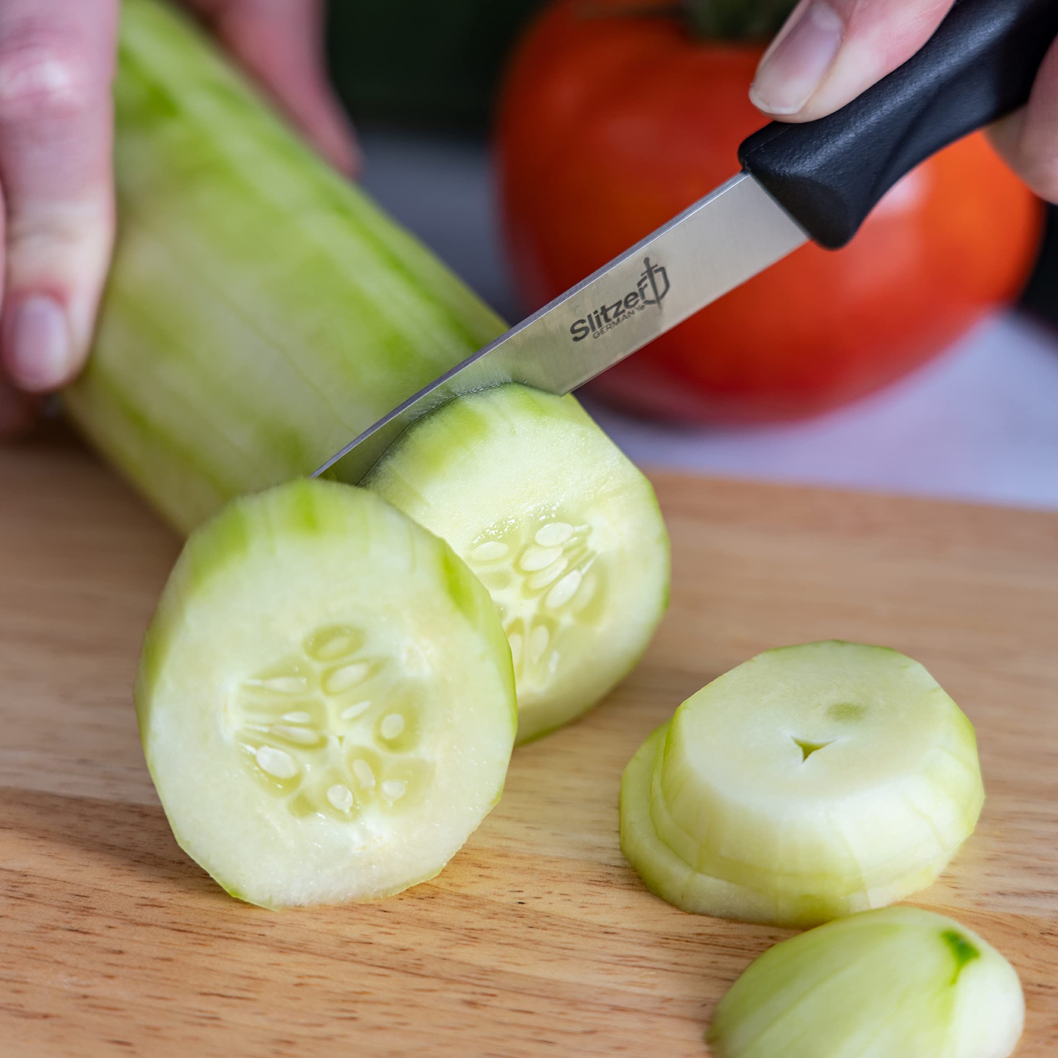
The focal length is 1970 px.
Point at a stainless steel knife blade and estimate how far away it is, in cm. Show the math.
Pixel: (609, 312)
Edges: (318, 473), (783, 210)
Size in pixels = √((783 - 318)² + (473 - 210)²) = 534 px
Physical size ≈ 7.6 cm
Distance from the camera = focal length · physical size / size in pixels = 1970 · 7.6 / 534 = 28.0 cm
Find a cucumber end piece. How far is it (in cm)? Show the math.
Pixel: (806, 787)
Edges: (622, 832), (975, 739)
Size in pixels = √((975 - 622)² + (832 - 739)²) = 365 px
Physical size ≈ 4.8 cm
Distance from the camera = focal length · physical size / size in pixels = 1970 · 4.8 / 365 = 25.9 cm
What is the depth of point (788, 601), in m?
0.325
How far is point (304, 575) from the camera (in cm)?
24.1
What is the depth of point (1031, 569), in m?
0.332
